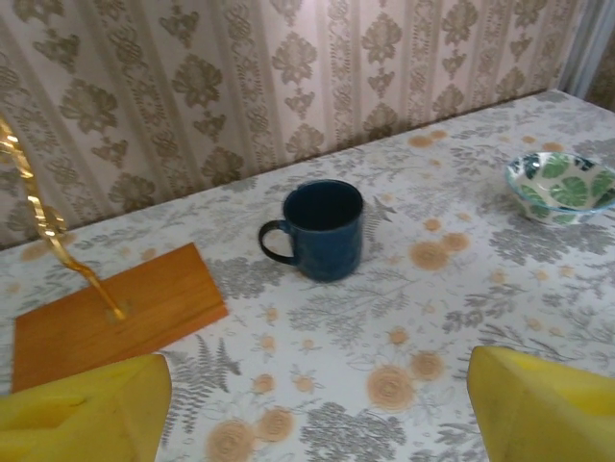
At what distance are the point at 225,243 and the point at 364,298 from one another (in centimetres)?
20.2

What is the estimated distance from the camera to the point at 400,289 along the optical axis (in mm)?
416

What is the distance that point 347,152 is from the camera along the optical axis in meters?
0.635

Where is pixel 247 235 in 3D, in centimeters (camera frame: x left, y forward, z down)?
(8.5, 50.5, 0.5)

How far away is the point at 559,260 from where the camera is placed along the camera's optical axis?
0.424 meters

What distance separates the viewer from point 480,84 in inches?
26.99

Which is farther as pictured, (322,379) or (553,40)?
(553,40)

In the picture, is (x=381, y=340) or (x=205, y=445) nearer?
(x=205, y=445)

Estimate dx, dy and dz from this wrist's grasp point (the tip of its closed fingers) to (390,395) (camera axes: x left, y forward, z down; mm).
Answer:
(-69, 238, 111)

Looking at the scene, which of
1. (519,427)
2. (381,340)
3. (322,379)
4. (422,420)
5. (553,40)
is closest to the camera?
(519,427)

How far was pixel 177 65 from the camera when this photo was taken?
0.486 m

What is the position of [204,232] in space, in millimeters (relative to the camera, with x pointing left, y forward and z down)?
(148, 519, 1)

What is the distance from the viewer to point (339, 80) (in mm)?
580

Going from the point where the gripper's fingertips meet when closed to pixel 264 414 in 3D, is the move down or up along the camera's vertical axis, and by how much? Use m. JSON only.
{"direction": "down", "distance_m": 0.127}

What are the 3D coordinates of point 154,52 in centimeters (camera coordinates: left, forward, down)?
(19.7, 46.6, -22.5)

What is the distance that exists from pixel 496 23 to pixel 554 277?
17.85 inches

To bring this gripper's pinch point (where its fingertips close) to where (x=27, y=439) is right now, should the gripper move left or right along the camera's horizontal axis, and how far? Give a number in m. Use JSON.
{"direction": "left", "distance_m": 0.047}

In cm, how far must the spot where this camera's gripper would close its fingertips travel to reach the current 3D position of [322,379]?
27.5

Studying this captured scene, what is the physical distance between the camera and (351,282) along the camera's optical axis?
429mm

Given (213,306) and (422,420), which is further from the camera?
(213,306)

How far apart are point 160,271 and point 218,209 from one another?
0.141 m

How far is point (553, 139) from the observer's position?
1.991 ft

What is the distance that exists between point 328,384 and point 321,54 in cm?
44.8

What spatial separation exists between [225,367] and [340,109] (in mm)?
433

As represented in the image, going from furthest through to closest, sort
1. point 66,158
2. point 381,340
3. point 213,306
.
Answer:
point 66,158 > point 213,306 > point 381,340

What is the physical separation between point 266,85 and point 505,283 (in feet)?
1.348

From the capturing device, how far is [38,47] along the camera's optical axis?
423 mm
